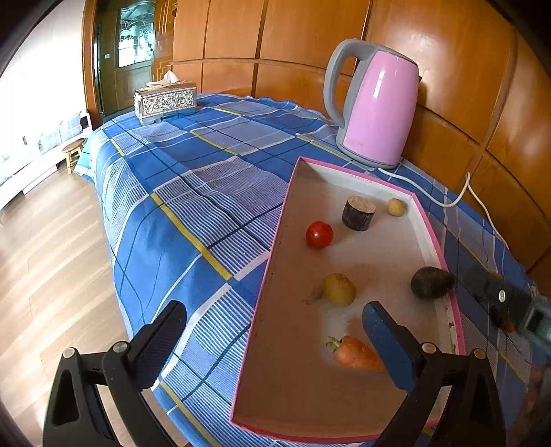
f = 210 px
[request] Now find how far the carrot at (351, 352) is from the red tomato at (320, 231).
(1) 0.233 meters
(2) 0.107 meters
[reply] 2
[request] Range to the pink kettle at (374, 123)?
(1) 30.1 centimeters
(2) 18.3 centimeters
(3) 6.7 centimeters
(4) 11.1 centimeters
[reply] 1
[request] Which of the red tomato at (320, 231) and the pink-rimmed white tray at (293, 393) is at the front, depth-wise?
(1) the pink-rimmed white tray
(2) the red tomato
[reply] 1
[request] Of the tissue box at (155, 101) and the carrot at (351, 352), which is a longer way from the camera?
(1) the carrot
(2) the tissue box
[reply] 2
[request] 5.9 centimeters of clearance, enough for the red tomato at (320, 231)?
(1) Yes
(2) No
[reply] 1
